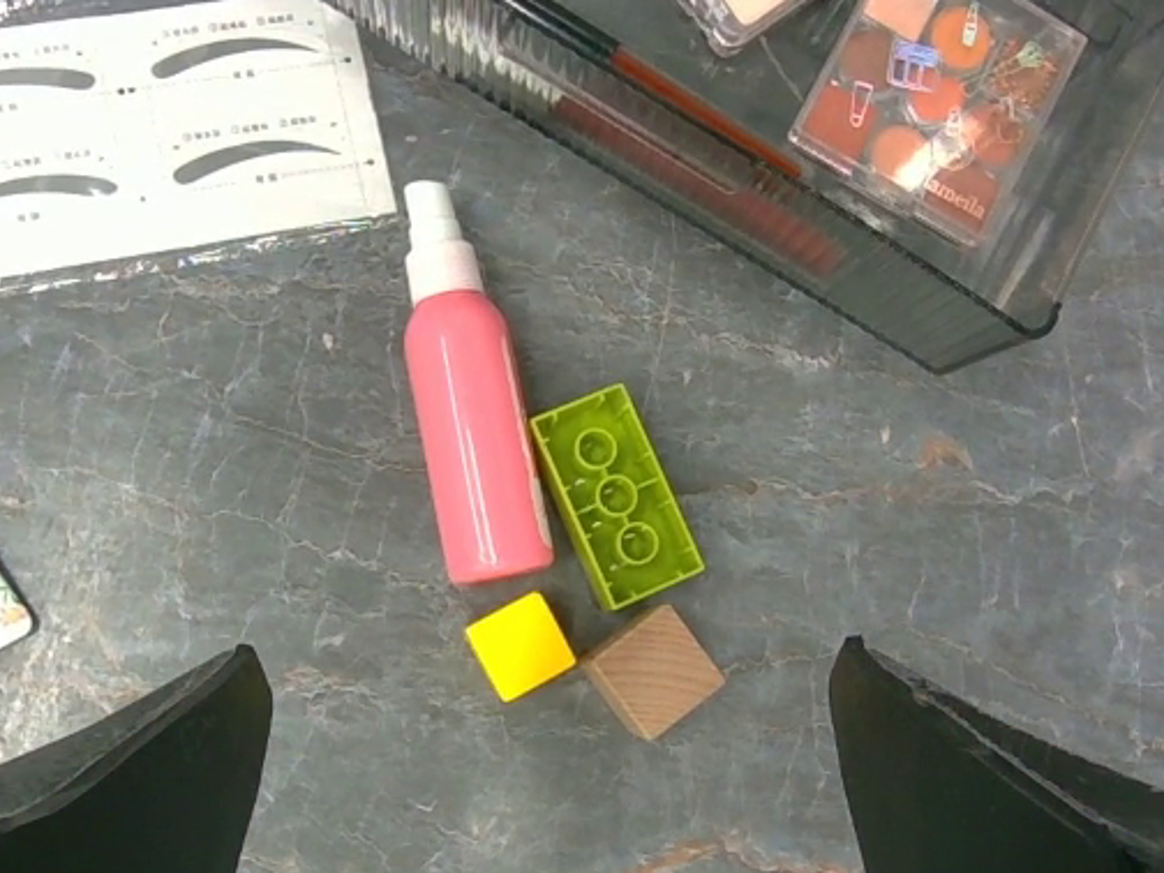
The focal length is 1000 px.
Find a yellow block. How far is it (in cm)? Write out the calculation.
Location: (518, 645)
Opposite edges: (501, 610), (540, 684)
Size in the image = √((540 − 501)² + (684 − 610)²) = 84 px
Physical size ≈ 2.5 cm
Depth = focal length × physical size ÷ size in the image = 1000 × 2.5 ÷ 84 = 29.8 cm
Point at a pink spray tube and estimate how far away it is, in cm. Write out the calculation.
Location: (465, 382)
Opposite edges: (423, 180), (503, 577)
Size in the image = √((503 − 423)² + (577 − 180)²) = 405 px
Physical size ≈ 12.5 cm
Depth = focal length × physical size ÷ size in the image = 1000 × 12.5 ÷ 405 = 30.9 cm
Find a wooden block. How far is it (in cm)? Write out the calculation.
Location: (654, 675)
Opposite edges: (610, 705), (696, 640)
Size in the image = √((696 − 610)² + (705 − 640)²) = 108 px
Physical size ≈ 3.2 cm
Depth = focal length × physical size ÷ size in the image = 1000 × 3.2 ÷ 108 = 29.6 cm
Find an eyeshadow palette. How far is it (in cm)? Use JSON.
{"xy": [948, 70], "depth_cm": 29.0}
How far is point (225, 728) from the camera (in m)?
0.129
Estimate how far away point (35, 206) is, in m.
0.311
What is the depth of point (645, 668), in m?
0.297
